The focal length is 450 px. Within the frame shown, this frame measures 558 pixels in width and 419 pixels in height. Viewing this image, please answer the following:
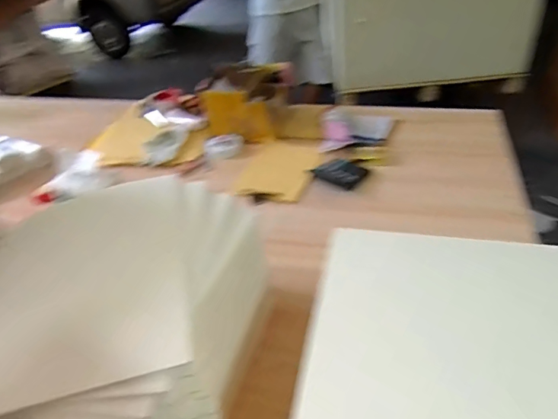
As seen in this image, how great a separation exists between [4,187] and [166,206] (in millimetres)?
757

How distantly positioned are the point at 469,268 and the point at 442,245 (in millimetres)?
40

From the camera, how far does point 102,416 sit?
16.28 inches

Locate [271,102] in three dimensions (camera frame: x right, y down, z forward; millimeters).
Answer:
(-24, -342, 1428)

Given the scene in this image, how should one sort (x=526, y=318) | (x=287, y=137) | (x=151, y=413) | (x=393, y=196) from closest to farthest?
(x=151, y=413)
(x=526, y=318)
(x=393, y=196)
(x=287, y=137)

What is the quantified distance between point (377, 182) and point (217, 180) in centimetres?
41.6

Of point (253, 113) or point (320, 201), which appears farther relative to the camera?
point (253, 113)

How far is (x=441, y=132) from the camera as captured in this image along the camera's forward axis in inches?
52.64

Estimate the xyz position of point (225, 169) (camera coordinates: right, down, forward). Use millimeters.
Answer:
(-148, -111, 1241)

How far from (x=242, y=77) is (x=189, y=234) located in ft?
2.961

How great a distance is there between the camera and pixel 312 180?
1155 mm

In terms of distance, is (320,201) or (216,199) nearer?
(216,199)

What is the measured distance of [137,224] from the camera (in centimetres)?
64.9

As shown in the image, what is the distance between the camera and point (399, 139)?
4.312 ft

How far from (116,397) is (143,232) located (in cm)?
26.4

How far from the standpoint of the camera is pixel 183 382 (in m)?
0.447

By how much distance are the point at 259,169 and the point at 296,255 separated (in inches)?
14.54

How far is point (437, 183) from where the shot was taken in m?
1.113

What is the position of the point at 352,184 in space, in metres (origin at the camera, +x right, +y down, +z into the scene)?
(0.183, -0.062, 1.118)

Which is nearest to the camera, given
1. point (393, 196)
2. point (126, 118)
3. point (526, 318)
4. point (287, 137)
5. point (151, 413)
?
point (151, 413)

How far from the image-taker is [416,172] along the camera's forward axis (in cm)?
116.6

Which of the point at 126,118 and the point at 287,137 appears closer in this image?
the point at 287,137

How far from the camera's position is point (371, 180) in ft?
3.743
